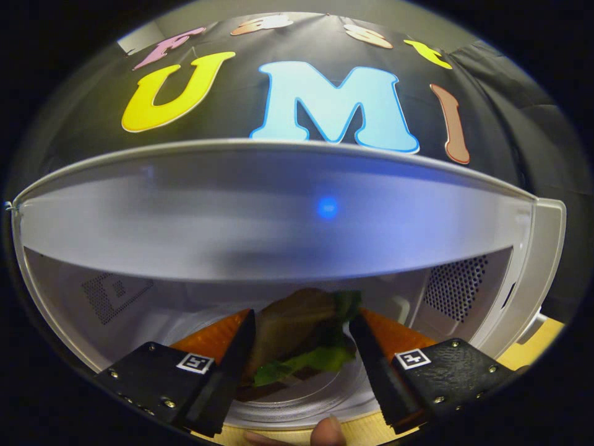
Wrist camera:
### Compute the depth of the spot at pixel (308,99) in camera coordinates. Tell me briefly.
Roughly 13.4 inches from the viewpoint.

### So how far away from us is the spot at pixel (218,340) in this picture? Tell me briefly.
Close to 3.8 inches.

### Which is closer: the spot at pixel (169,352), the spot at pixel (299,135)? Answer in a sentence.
Pretty sure it's the spot at pixel (169,352).

